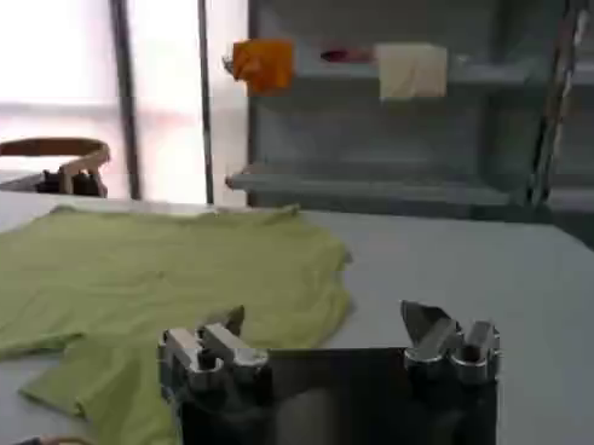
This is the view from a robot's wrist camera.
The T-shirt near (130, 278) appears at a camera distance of 41 cm.
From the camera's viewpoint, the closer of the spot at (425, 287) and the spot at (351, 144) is the spot at (425, 287).
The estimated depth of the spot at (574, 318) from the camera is 35 cm.
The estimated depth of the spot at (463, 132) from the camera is 146 cm.
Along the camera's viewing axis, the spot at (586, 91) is 135 cm out.
